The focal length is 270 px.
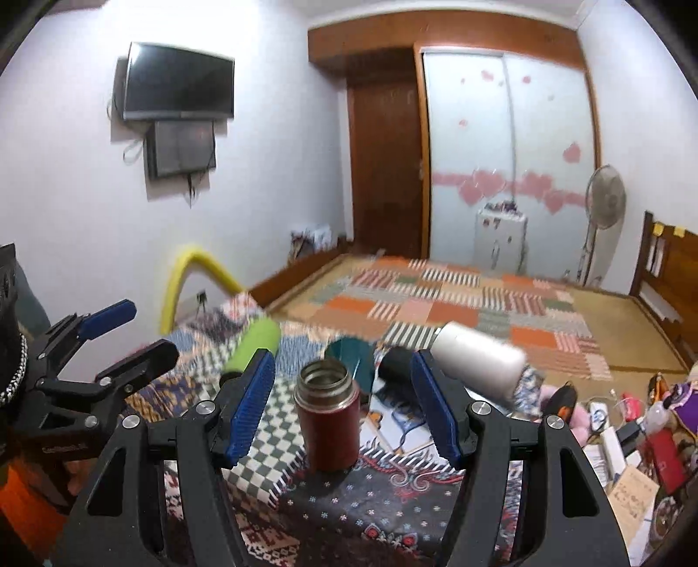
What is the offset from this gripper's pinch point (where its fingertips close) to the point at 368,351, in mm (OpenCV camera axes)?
(37, 50, 240)

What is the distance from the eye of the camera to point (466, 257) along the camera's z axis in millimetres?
2088

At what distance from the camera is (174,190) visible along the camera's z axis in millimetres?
1131

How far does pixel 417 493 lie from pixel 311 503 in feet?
0.356

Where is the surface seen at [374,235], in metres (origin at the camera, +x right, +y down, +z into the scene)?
(0.376, -0.607, 3.010)

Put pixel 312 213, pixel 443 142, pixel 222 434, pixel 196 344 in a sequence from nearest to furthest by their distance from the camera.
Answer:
pixel 222 434 < pixel 196 344 < pixel 443 142 < pixel 312 213

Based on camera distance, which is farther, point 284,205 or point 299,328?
point 284,205

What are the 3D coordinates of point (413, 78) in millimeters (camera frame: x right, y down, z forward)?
(749, -2176, 2085)

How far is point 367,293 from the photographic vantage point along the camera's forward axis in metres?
1.127

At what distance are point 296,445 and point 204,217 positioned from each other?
4.660 ft

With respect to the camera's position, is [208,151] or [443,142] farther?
[443,142]

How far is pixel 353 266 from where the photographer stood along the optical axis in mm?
1436

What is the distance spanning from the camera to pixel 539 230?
1.696 meters

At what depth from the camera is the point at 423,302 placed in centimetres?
102.5

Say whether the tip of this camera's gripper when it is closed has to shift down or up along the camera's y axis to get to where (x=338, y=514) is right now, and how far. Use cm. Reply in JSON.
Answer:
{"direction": "down", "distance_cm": 18.2}

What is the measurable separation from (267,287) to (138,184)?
2.722 ft

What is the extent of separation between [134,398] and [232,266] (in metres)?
1.422

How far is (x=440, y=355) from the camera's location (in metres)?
0.343

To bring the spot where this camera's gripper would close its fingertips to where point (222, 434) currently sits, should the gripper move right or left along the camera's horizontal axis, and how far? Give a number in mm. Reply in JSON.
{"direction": "left", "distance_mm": 37}

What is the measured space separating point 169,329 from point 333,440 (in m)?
1.321

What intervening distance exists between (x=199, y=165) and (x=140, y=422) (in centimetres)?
146.0

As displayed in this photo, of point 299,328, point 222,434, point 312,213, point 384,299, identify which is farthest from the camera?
point 312,213

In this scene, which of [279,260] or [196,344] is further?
[279,260]

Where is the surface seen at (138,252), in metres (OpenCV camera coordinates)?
(-0.963, -0.175, 1.005)

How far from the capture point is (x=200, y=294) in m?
1.407

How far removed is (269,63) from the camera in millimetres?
1464

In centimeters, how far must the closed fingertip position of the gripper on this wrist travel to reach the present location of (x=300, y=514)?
20.7
